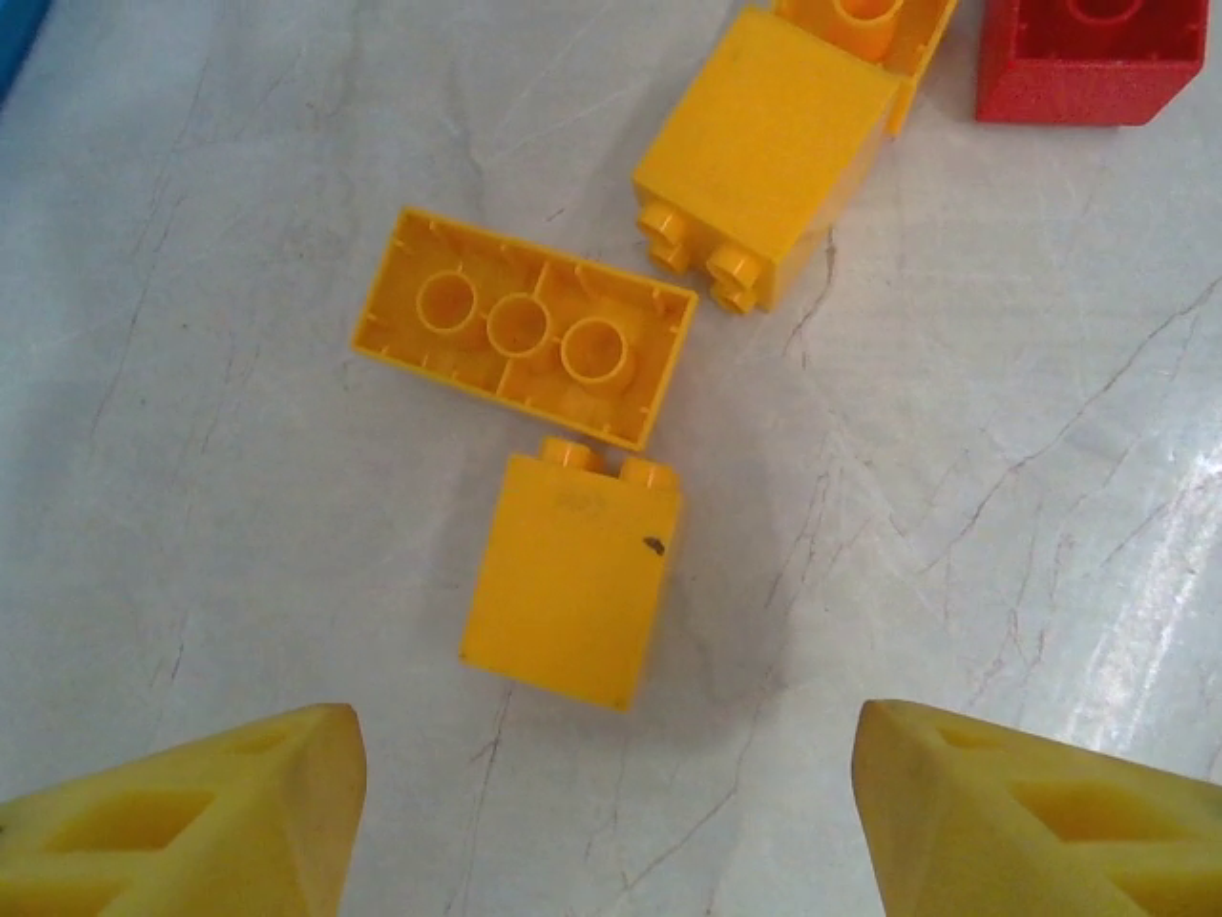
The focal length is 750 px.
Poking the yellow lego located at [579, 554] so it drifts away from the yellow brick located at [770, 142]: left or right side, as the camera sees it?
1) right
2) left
1

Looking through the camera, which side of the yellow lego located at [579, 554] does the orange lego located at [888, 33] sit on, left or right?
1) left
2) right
2

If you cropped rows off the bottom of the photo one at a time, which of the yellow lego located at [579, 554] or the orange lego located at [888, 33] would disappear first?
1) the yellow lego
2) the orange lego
1

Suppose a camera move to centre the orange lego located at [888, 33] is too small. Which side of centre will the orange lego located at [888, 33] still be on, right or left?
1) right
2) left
1

